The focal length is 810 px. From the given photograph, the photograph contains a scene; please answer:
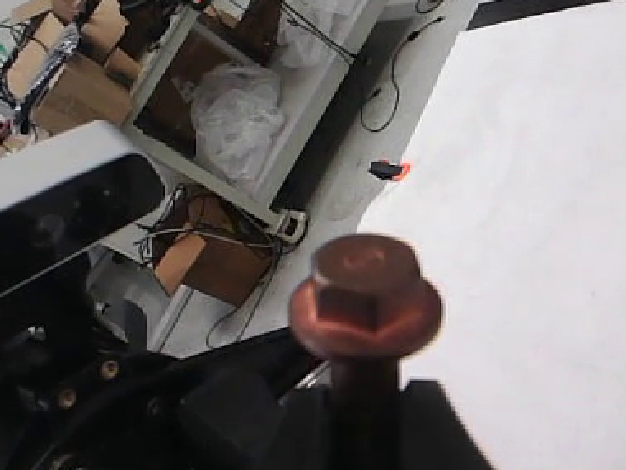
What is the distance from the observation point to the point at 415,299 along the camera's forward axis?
0.099 m

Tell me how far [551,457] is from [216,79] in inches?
95.73

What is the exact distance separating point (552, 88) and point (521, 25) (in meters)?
0.111

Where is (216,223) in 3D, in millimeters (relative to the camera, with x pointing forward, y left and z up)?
(2609, 306, 38)

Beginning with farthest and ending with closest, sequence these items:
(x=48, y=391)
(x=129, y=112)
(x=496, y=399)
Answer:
(x=129, y=112), (x=496, y=399), (x=48, y=391)

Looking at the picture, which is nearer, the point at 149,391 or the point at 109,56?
the point at 149,391

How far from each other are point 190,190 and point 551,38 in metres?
2.062

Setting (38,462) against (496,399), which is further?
(496,399)

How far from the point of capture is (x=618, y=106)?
552 mm

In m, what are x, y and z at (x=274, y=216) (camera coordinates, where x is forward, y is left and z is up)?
(2.550, 0.121, 0.057)

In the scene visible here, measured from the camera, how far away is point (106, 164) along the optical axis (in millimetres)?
166

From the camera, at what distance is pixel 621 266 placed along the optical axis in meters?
0.485

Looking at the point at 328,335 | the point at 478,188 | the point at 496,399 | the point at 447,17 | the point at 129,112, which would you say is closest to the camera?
the point at 328,335

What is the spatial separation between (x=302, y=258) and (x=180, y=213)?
0.438 m

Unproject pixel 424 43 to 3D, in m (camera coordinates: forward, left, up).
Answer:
(2.497, -0.347, 0.596)

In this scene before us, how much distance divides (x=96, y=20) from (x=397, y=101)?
0.902 metres

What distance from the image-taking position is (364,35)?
2.479 metres

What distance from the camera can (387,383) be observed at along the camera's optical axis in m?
0.103

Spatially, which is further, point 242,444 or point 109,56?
point 109,56

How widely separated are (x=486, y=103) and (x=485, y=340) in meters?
0.232

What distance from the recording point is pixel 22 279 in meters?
0.165

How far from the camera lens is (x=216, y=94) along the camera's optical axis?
2.739m

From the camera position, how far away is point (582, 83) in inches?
23.33
